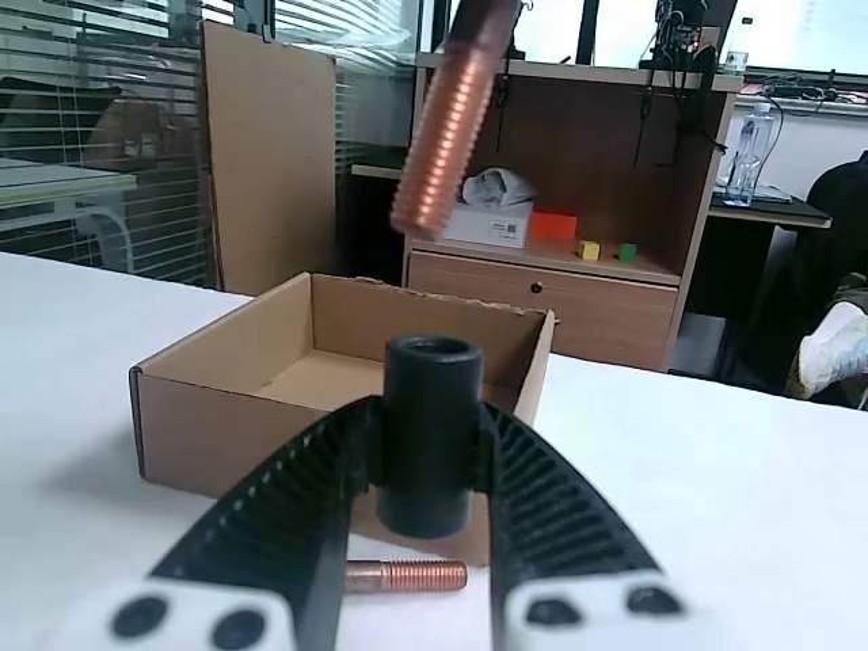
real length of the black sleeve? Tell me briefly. At its longest, the black sleeve measures roughly 1.7 inches.
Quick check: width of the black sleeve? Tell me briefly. Measured across, the black sleeve comes to 0.8 inches.
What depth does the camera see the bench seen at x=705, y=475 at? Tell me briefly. The depth of the bench is 12.2 inches.
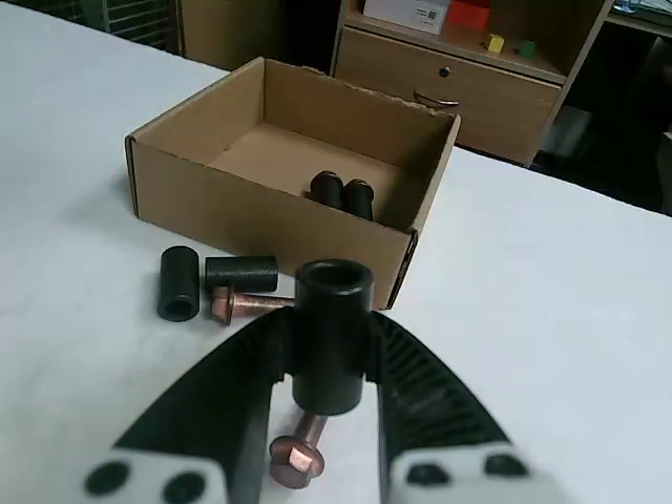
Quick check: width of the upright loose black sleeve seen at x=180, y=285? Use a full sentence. Measured across, the upright loose black sleeve seen at x=180, y=285 comes to 0.7 inches.
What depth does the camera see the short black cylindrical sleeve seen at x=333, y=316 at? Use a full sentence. The depth of the short black cylindrical sleeve seen at x=333, y=316 is 4.7 inches.
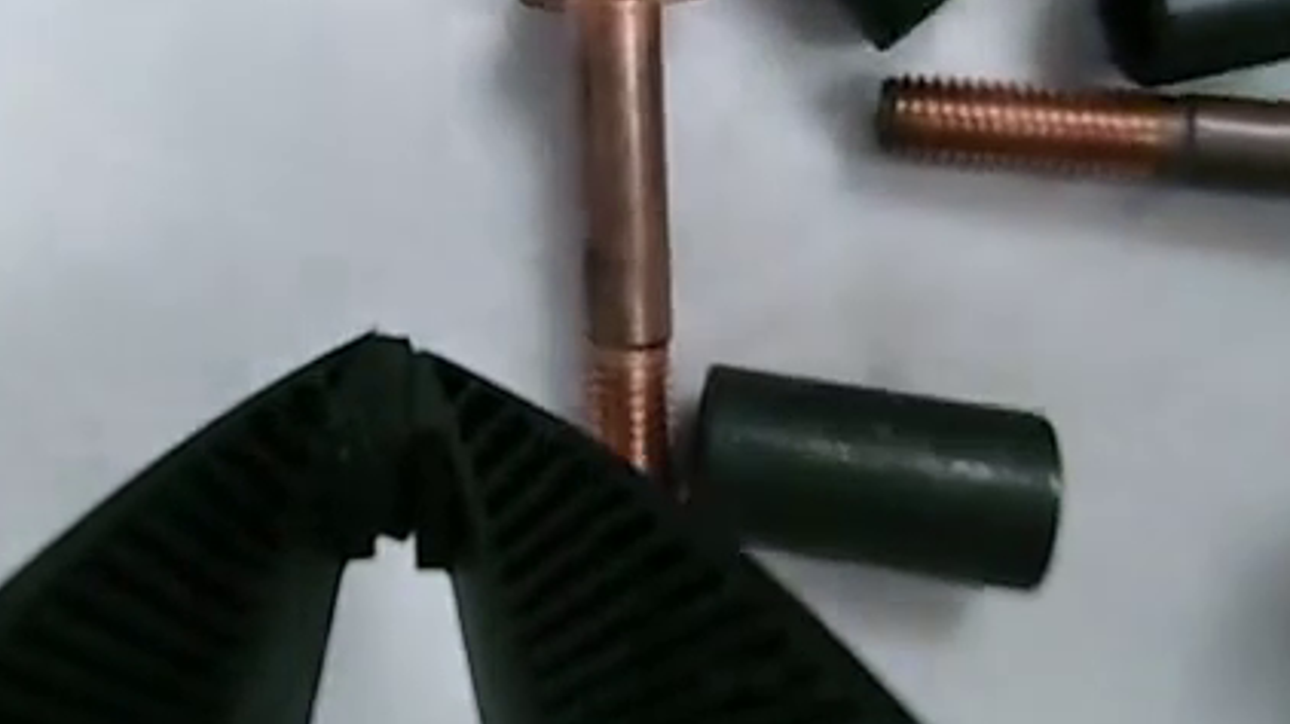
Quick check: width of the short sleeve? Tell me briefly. Measured across, the short sleeve comes to 0.7 inches.
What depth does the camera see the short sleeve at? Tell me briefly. The depth of the short sleeve is 5.5 inches.
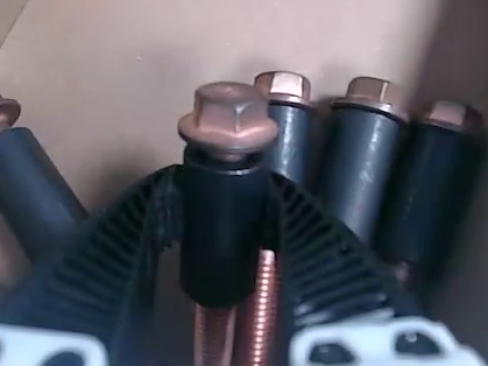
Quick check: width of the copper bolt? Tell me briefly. Measured across, the copper bolt comes to 0.8 inches.
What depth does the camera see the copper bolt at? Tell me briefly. The depth of the copper bolt is 4.5 inches.
